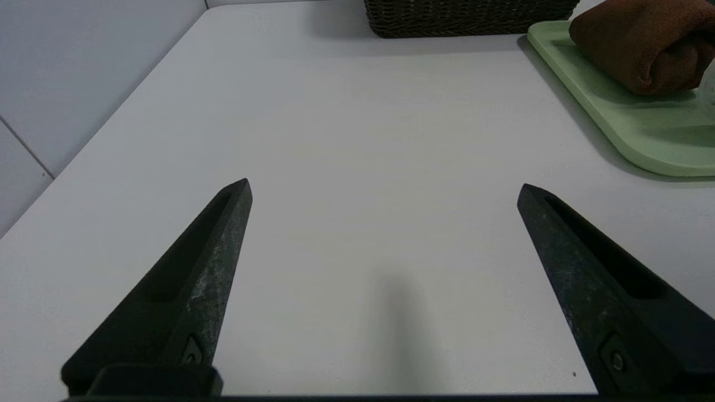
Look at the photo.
[request] The tray located at (654, 134) vs the point at (491, 205), which is nearer the lens?
a) the point at (491, 205) b) the tray located at (654, 134)
[reply] a
[request] what is distance of the point at (148, 120) to the camera
a) 10 cm b) 18 cm c) 61 cm d) 33 cm
[reply] d
[request] Is the point at (234, 210) less than 8 cm from the camera?
a) No b) Yes
[reply] a
[request] How far back from the lens is the point at (288, 341)?
a) 8 cm b) 18 cm c) 4 cm
[reply] b
